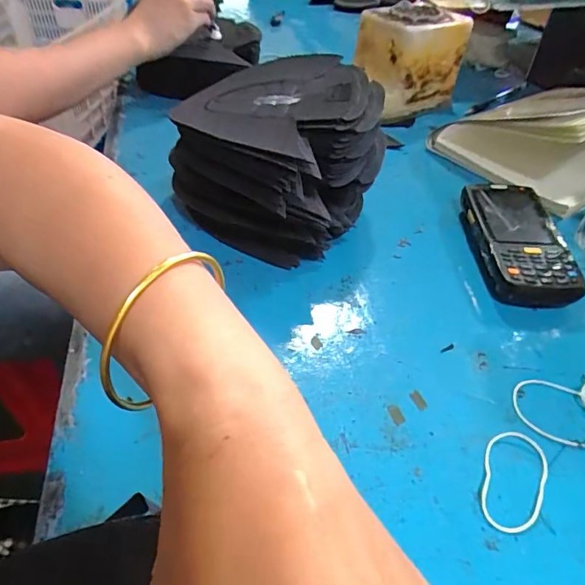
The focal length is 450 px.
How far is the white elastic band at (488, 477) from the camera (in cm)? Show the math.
Opposite edges: (519, 432), (508, 534)
True size ≈ 6.2 cm
Size in the image = √((519 − 508)² + (534 − 432)²) = 103 px
Distance from the camera = focal length × true size / size in the image = 450 × 6.2 / 103 = 27.1 cm
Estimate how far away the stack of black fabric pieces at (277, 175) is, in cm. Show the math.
Opposite edges: (168, 158), (384, 158)
True size ≈ 20.6 cm
Size in the image = 384 − 168 = 216 px
Distance from the camera = focal length × true size / size in the image = 450 × 20.6 / 216 = 42.9 cm
